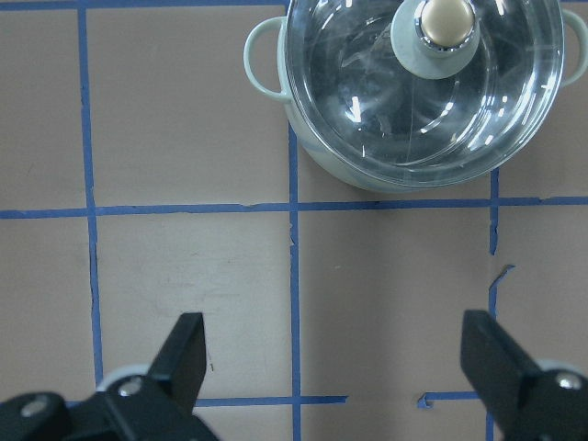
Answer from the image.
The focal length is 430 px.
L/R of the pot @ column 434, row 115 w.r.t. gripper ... right
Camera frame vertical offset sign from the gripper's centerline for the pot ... up
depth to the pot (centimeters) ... 40
